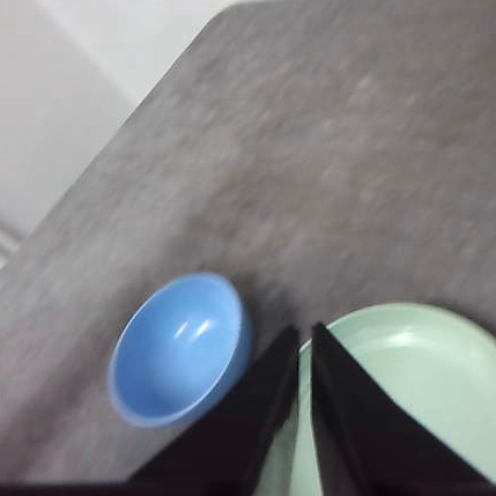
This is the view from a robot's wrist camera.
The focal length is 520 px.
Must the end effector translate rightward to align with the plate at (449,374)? Yes
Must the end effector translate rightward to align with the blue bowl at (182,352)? No
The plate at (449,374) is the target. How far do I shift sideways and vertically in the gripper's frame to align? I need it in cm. Right 10.5 cm, down 17.0 cm
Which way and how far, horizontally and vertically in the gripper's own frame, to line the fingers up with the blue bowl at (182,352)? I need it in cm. Left 11.6 cm, down 23.0 cm
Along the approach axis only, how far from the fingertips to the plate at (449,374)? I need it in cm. Approx. 20.5 cm
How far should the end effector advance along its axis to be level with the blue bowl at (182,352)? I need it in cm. Approx. 31.7 cm
